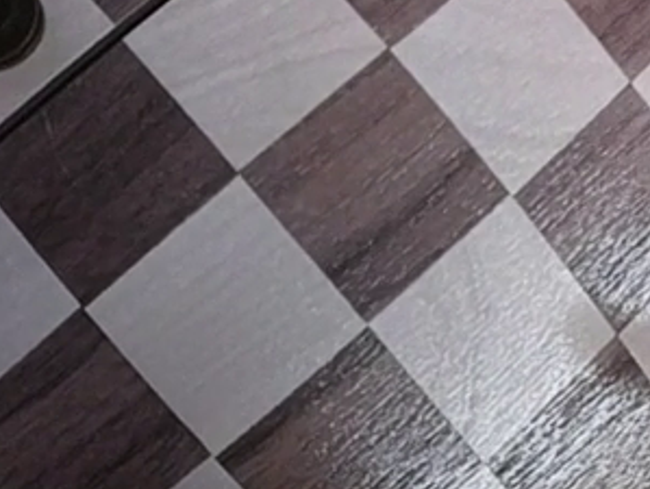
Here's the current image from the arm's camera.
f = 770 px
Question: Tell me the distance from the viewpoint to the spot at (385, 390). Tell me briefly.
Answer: About 116mm.

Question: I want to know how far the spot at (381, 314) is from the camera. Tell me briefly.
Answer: 116mm from the camera.

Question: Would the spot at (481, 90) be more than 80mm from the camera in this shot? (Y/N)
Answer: Y

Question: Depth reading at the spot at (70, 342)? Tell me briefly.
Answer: Roughly 109mm.

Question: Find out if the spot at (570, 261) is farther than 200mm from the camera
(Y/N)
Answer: N

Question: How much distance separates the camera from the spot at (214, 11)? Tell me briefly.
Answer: 114mm.

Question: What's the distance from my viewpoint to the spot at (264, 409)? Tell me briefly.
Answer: Close to 113mm.

